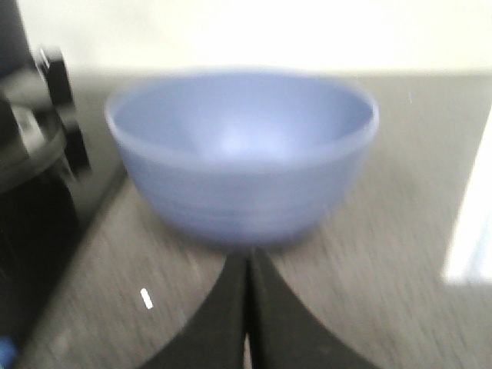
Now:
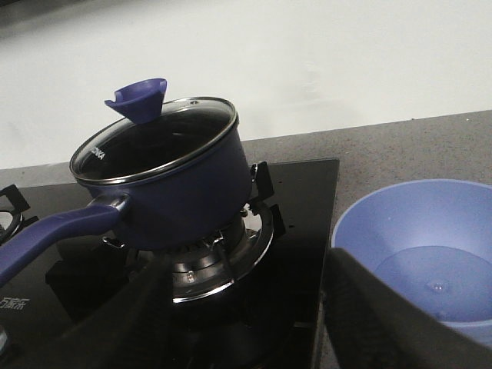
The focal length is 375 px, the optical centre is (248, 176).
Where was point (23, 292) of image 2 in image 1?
out of view
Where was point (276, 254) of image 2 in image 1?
[56, 167]
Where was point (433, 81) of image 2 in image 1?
[271, 38]
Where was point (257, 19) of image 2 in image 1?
out of view
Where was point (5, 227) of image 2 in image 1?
out of view
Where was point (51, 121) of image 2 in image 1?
out of view
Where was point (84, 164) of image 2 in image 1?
out of view
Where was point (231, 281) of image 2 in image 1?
out of view
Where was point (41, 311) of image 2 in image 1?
out of view
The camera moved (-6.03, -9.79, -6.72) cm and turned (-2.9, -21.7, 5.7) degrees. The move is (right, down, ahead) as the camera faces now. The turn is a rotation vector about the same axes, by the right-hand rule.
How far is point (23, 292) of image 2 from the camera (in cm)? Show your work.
In image 1: out of view, so can't triangulate
Estimated depth ≈ 46.9 cm
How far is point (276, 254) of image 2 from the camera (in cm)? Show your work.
In image 1: (56, 167)
Lens distortion: small
Without the rotation = (56, 167) rotated by (2.9, 21.7, -5.7) degrees = (211, 160)
Parallax in y = 160 - 254 = -94 px
Pixels from centre = 160 - 176 = -16 px
Depth = (focal length · move down - pixels from centre · move ahead) / parallax = (375 · (-9.79) - (-16) · (-6.72)) / (-94) = (-3671.25 - 107.52) / (-94) = -3778.77 / (-94) = 40.2 cm
